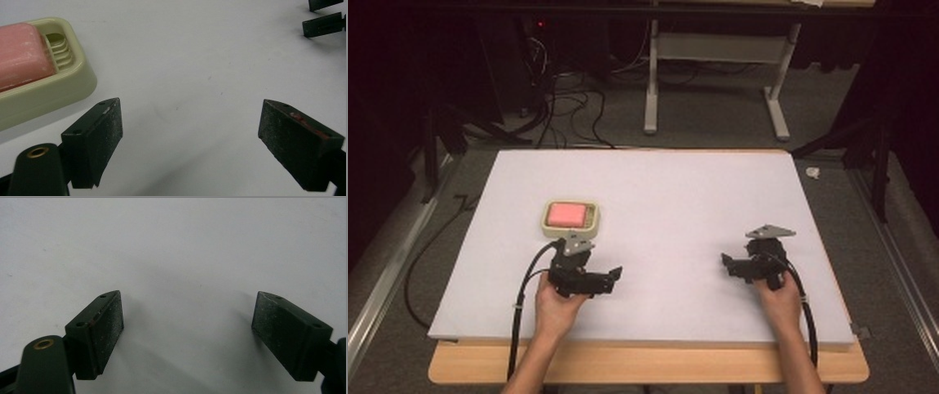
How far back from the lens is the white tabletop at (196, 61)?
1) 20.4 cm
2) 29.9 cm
1
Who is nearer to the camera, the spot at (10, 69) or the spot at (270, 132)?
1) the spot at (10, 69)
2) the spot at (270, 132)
2
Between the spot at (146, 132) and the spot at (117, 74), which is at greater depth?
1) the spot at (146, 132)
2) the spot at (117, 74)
2
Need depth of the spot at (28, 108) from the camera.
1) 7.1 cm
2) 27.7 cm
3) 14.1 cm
3
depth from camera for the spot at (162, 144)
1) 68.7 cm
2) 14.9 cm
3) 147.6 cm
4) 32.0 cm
2
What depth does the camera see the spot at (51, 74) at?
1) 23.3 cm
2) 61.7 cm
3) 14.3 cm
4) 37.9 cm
3
